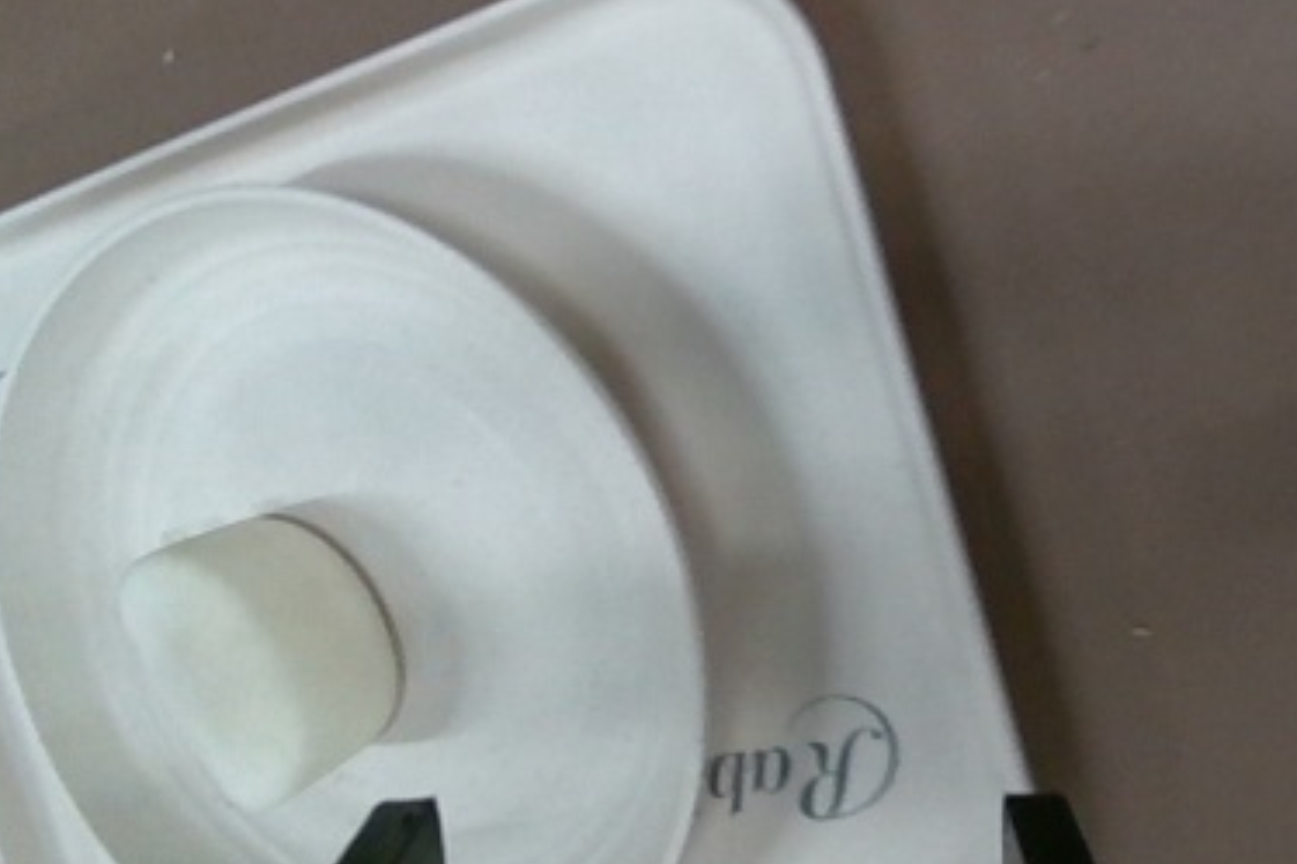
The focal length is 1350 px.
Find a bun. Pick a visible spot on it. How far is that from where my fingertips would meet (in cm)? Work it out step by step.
Where the fingertips would meet: pixel (721, 848), depth ≈ 16.4 cm
Bun: pixel (265, 647), depth ≈ 29.5 cm
Ahead = object depth - fingertip depth = 29.5 - 16.4 = 13.1 cm
Right of the fingertips ≈ -10.9 cm
Down from the fingertips ≈ 0.4 cm
Straight-line distance = √(ahead² + right² + down²) = √(13.1² + (-10.9)² + 0.4²) = 17.0 cm
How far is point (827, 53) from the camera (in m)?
0.26
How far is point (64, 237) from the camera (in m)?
0.34
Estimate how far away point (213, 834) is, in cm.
35.7
